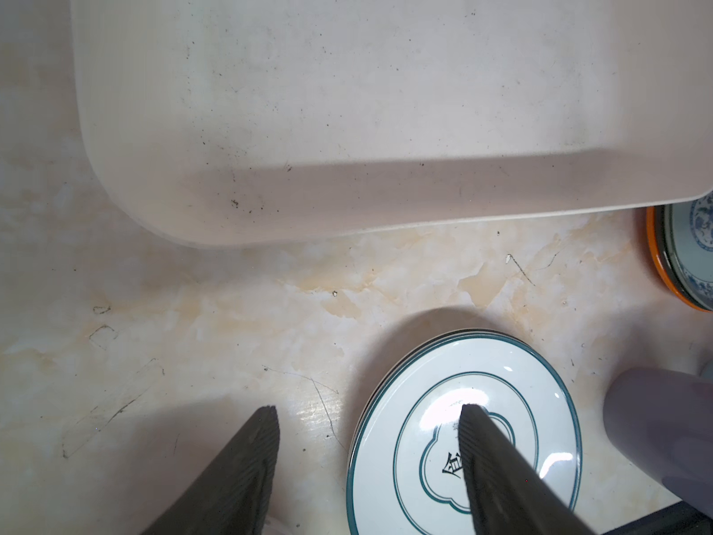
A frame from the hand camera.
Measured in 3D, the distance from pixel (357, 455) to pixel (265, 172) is 18 centimetres.
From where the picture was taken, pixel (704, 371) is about 28 centimetres away.
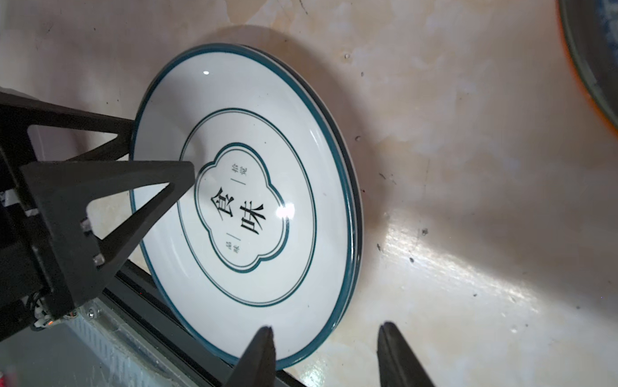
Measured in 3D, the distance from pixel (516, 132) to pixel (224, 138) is 16 centimetres.
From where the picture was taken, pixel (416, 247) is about 15 centimetres away.
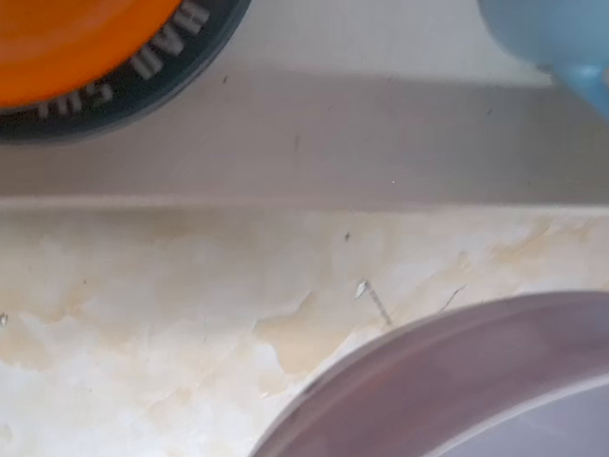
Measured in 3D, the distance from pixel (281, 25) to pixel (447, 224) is 11 centimetres.
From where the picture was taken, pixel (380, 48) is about 25 centimetres away.
